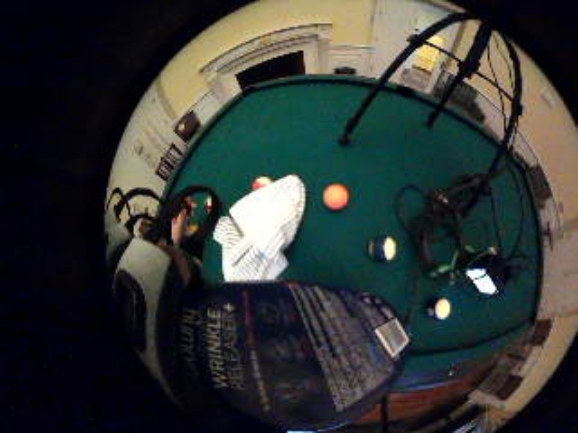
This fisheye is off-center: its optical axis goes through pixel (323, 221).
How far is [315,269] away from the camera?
1.004 ft

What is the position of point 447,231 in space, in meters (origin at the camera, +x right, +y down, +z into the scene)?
(0.346, 0.029, 0.296)

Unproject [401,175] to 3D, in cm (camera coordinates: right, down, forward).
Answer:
(23.2, -13.6, 35.9)

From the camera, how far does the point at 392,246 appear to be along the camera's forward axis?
0.854 feet

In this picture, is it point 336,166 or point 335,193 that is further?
point 336,166

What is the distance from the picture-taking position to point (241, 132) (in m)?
0.528

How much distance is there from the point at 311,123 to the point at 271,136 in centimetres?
16.8

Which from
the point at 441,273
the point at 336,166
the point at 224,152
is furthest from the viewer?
the point at 224,152

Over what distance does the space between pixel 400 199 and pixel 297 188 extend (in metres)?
0.269

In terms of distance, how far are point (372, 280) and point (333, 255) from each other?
4.31 inches

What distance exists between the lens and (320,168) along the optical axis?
39.1 centimetres

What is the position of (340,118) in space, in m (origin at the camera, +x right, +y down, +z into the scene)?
(0.069, -0.425, 0.472)

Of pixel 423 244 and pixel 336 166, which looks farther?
pixel 336 166

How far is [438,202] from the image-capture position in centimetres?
30.7

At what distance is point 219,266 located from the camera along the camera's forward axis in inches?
13.10

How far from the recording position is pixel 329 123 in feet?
1.520

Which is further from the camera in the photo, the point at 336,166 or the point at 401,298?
the point at 336,166

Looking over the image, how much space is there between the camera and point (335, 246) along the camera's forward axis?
31.8 cm

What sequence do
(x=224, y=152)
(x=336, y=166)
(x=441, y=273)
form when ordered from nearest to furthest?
(x=441, y=273)
(x=336, y=166)
(x=224, y=152)

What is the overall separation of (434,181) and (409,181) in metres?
0.100

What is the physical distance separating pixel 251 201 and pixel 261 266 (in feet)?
0.540

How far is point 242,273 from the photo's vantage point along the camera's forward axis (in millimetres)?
282

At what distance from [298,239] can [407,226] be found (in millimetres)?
272
